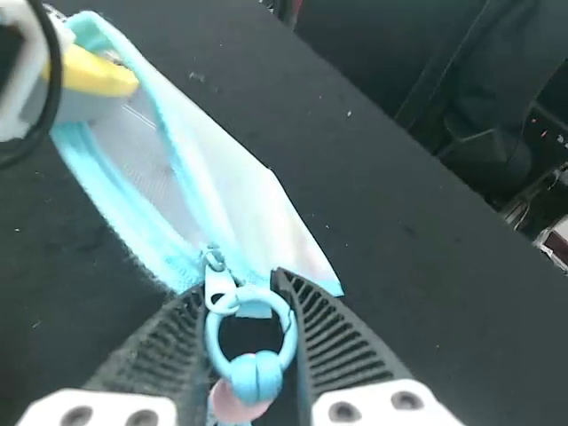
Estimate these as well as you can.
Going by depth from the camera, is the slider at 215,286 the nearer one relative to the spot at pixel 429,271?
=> Yes.
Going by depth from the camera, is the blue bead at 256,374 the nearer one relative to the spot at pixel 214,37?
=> Yes.
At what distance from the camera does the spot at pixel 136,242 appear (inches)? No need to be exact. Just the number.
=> 6
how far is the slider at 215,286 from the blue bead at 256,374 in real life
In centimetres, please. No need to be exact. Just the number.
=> 3
